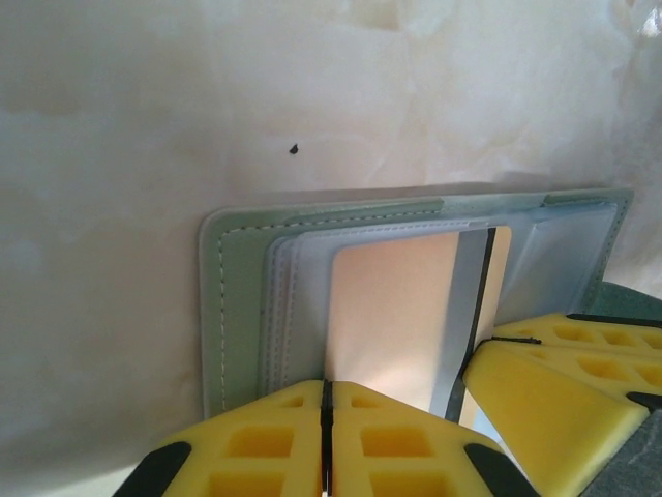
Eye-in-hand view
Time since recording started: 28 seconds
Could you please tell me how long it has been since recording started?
28 seconds.
Measure the straight-line distance from pixel (545, 56) to pixel (435, 348). Report lengths in mm. Digits only.
82
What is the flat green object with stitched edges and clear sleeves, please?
A card holder or wallet.
For pixel (319, 125) and pixel (545, 56), which is farther from the camera?
pixel (545, 56)
Which has the larger depth value, pixel (571, 463) or pixel (461, 353)?
pixel (461, 353)
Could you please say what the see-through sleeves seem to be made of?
Clear, flexible plastic.
Which one's further back, pixel (613, 251) or the grey-green card holder at pixel (240, 300)?
pixel (613, 251)
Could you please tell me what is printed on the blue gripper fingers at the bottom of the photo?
The gripper fingers are yellow, with no visible print.
